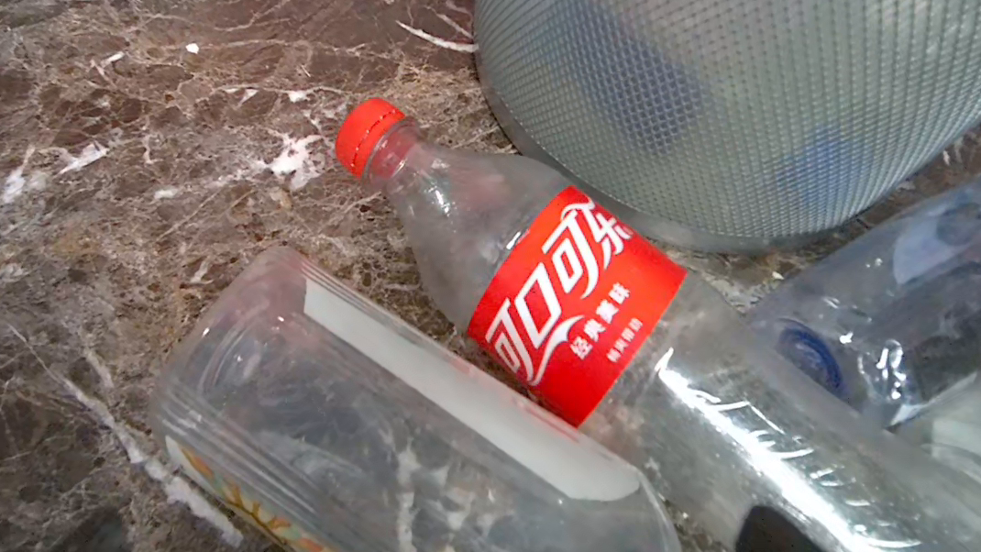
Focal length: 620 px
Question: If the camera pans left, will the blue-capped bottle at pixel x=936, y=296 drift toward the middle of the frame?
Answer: No.

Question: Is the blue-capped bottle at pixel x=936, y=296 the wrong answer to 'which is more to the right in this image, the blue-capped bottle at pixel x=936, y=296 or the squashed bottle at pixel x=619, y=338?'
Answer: No.

